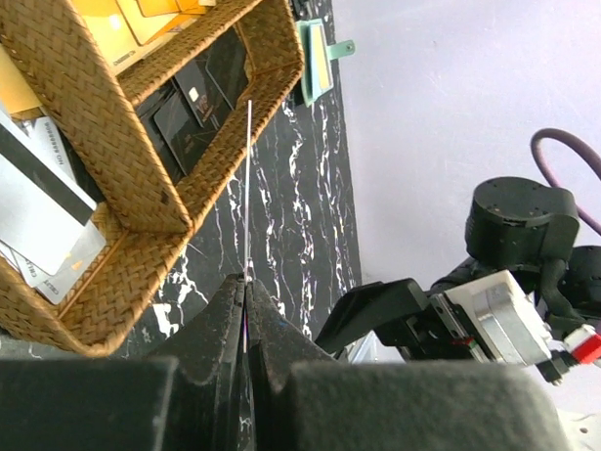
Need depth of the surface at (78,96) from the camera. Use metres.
approximately 0.213 m
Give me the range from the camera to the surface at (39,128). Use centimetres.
approximately 22.2 cm
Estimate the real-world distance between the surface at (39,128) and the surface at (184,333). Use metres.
approximately 0.197 m
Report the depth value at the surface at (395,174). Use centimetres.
approximately 78.2 cm
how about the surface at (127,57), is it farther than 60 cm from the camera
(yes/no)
no
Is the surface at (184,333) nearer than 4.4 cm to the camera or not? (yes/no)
no
